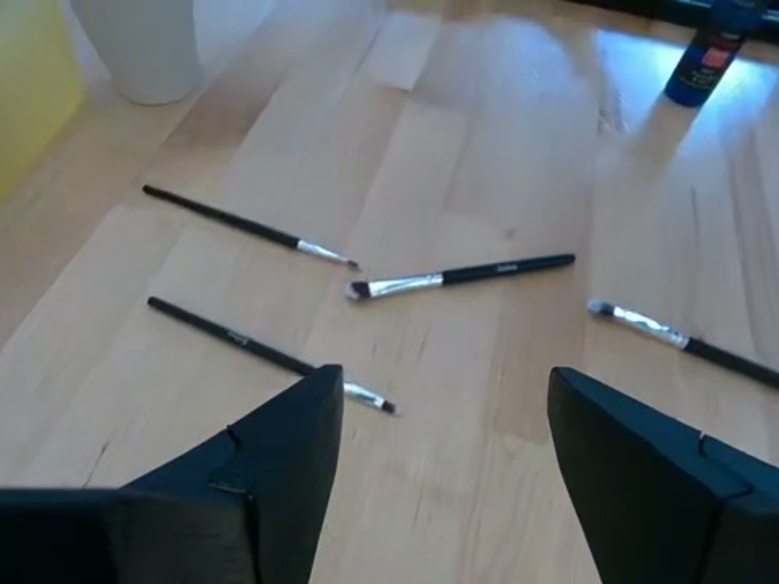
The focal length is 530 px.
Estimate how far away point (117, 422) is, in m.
0.239
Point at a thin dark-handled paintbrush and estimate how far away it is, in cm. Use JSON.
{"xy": [219, 216], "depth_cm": 30.8}
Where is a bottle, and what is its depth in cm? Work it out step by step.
Position in the image: (680, 88)
Opposite edges: (696, 36), (733, 58)
Apparent size = √((733 − 696)² + (58 − 36)²) = 43 px
True size ≈ 3.1 cm
Distance = focal length × true size ÷ apparent size = 530 × 3.1 ÷ 43 = 38.2 cm
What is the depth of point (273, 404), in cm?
8.4
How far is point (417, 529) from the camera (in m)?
0.223
